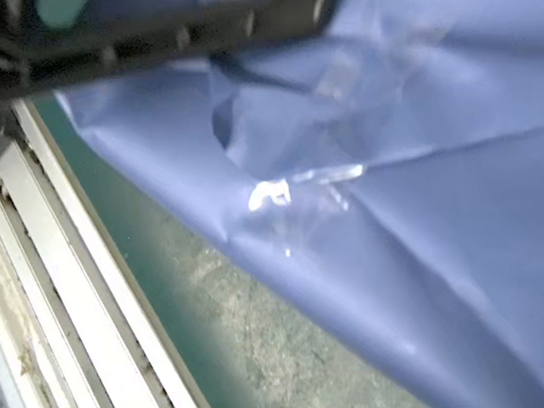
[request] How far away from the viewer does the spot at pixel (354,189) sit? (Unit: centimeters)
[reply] 9.8
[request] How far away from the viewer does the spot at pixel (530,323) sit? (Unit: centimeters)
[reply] 8.5
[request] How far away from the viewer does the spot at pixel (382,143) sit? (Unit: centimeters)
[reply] 9.7
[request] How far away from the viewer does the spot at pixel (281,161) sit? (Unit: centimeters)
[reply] 10.4
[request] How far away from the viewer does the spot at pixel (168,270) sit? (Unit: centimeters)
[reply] 27.5
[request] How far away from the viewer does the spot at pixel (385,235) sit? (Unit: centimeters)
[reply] 9.5
